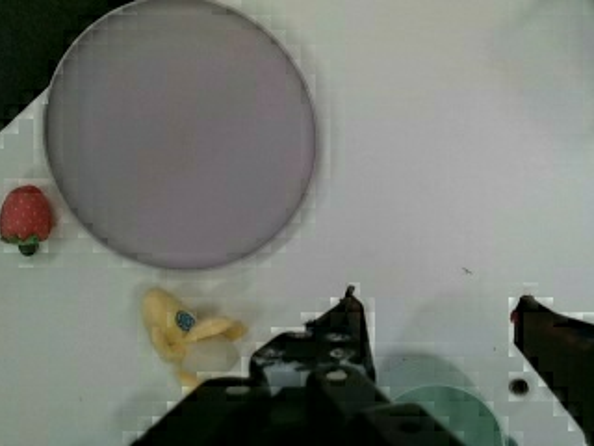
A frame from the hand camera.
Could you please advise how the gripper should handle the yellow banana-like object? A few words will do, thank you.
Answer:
Grip it gently around the middle.
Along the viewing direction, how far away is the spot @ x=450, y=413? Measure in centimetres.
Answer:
About 51.2 cm
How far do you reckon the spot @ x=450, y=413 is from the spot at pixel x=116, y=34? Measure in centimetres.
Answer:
About 44.8 cm
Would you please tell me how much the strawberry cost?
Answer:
I'm sorry, but the photo can't show what the strawberry cost.
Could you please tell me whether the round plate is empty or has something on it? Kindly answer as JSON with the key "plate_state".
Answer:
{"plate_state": "empty"}
